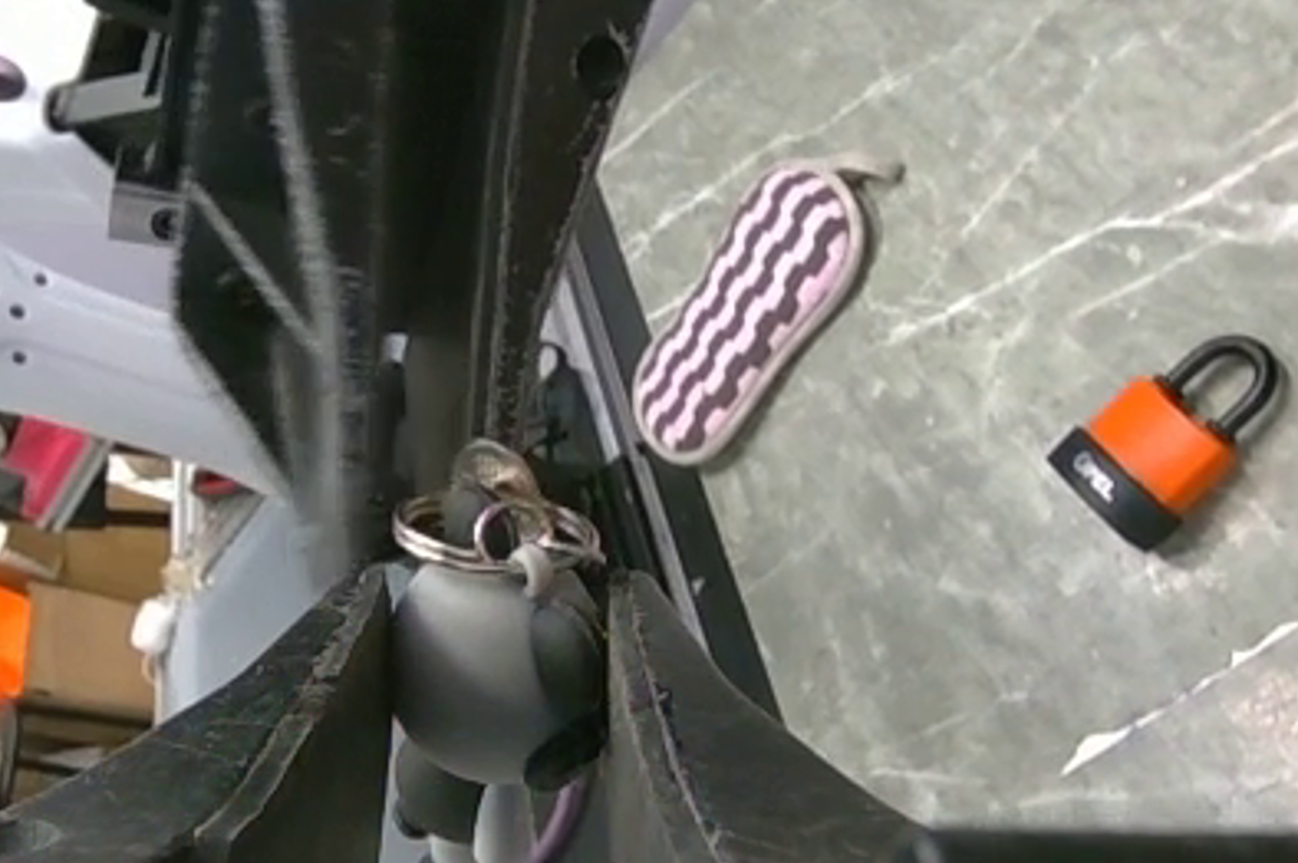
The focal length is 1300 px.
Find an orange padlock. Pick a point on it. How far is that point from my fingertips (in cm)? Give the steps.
Where the fingertips would meet: at (501, 595), depth ≈ 14.9 cm
Orange padlock: at (1151, 456), depth ≈ 41.2 cm
Forward = object depth - fingertip depth = 41.2 - 14.9 = 26.3 cm
Right of the fingertips ≈ 19.8 cm
Down from the fingertips ≈ -1.1 cm
Straight-line distance = sqrt(forward^2 + right^2 + down^2) = sqrt(26.3^2 + 19.8^2 + (-1.1)^2) = 32.9 cm
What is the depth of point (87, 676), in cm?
241.9
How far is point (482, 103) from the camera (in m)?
0.186
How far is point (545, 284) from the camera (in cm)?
17.9
